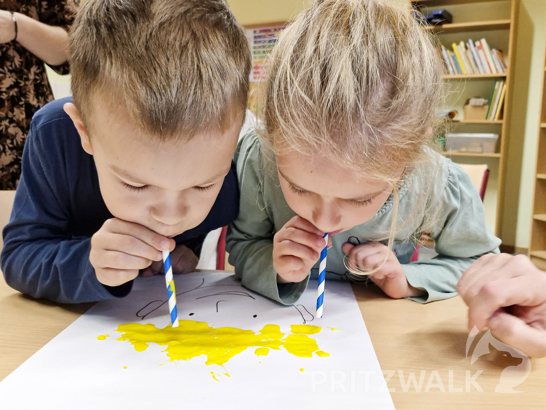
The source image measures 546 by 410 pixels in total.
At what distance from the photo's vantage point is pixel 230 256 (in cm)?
69

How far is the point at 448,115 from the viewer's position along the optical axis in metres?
0.57

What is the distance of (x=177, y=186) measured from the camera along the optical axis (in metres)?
0.42

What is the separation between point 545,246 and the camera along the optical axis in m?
2.52

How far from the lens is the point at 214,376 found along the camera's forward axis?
1.28 feet

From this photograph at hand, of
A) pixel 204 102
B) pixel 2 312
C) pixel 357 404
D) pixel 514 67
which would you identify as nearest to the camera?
pixel 357 404

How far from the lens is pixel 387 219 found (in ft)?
2.05

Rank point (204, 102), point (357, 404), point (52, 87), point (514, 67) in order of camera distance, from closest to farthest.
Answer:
point (357, 404) → point (204, 102) → point (52, 87) → point (514, 67)

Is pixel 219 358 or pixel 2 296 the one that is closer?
pixel 219 358

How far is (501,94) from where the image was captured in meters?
2.62

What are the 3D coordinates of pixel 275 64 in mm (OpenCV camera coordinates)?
(3, -157, 462)

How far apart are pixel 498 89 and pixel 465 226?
243 centimetres

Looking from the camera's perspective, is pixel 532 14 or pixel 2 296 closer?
pixel 2 296

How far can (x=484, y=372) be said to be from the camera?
404 millimetres

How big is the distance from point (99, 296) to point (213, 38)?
0.34 metres

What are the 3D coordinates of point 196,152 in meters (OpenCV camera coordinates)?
(-0.08, -0.05, 0.42)

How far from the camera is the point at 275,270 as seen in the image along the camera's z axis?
564mm

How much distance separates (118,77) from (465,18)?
2990mm

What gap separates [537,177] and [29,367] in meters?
2.69

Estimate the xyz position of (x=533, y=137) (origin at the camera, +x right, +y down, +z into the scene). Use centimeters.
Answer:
(173, -45, 274)

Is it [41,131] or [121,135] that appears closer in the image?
[121,135]

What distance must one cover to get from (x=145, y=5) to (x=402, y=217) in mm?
441

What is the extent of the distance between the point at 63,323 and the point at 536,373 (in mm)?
519
